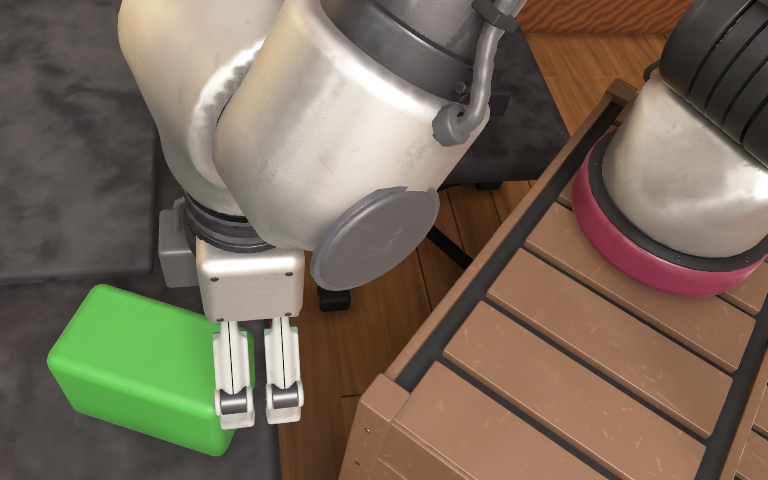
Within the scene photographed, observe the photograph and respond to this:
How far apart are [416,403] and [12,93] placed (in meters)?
0.593

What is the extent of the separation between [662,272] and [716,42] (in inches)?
7.62

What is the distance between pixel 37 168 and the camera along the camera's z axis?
70.0cm

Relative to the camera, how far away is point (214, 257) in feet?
1.113

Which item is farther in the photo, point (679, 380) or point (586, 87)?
point (586, 87)

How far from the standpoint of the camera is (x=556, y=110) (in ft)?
4.279

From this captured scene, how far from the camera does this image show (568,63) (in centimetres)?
219.1

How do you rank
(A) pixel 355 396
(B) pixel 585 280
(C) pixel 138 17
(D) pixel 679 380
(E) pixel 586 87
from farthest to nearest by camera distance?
(E) pixel 586 87
(A) pixel 355 396
(B) pixel 585 280
(D) pixel 679 380
(C) pixel 138 17

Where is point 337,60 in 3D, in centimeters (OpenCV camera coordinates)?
(-1.4, -5.2, 19.5)

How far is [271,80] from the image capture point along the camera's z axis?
0.689 ft

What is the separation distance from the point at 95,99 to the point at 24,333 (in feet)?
0.969

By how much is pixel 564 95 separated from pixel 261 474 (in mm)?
1789

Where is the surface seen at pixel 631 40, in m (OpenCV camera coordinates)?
(0.861, -0.694, 2.318)

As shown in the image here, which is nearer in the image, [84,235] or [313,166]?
[313,166]

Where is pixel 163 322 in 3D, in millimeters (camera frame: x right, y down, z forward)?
(-174, 65, 526)

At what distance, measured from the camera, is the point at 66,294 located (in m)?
0.639

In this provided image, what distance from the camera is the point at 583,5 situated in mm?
2201

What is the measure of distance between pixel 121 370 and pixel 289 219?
337 mm

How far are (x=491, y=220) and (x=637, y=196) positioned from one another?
1188mm

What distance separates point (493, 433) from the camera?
490 mm

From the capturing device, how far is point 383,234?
0.228 metres

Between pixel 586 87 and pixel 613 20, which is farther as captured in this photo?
pixel 613 20

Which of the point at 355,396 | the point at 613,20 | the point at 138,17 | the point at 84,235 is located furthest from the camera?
the point at 613,20
